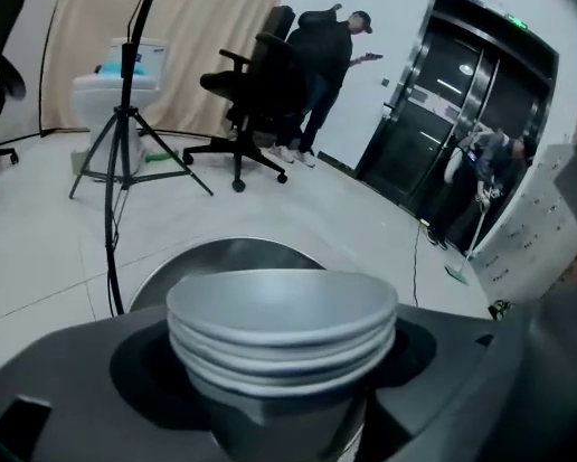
What is the true 3D distance from the spot at pixel (328, 165) to the spot at pixel (168, 76)? No need to be exact. -> Estimated: 233 centimetres.
At what distance from the camera does the spot at pixel (328, 165) appear? No need to be exact. -> The depth is 252 centimetres.
Looking at this photo, would you say the spot at pixel (187, 115) is nearer to the camera than the spot at pixel (168, 76)? Yes or no? -> No.
